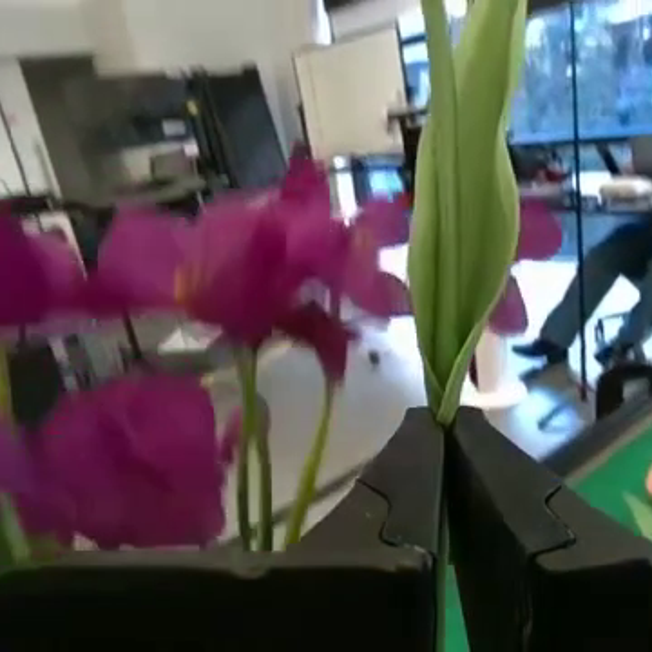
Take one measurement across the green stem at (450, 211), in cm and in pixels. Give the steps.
True size: about 1.8 cm
Opposite edges: (414, 209), (519, 215)
Size in the image = sqrt((519 - 414)^2 + (215 - 209)^2) = 105 px
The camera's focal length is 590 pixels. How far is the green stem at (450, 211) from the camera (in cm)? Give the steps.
Depth = focal length * true size / size in the image = 590 * 1.8 / 105 = 10.1 cm
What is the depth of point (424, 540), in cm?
6.0
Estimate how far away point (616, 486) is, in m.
0.48
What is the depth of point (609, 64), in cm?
327.7
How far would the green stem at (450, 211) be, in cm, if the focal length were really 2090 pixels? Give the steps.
Depth = focal length * true size / size in the image = 2090 * 1.8 / 105 = 35.8 cm
